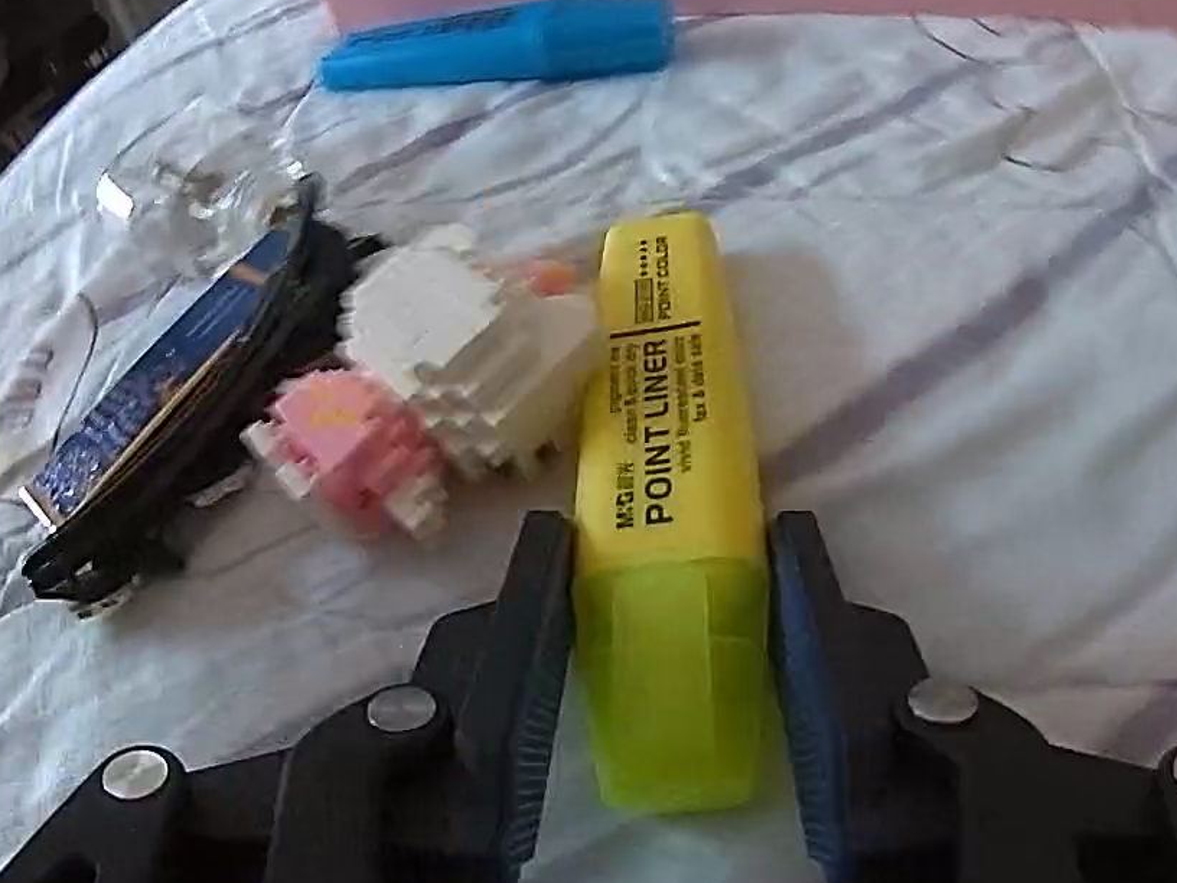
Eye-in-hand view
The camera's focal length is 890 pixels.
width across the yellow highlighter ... 24 mm
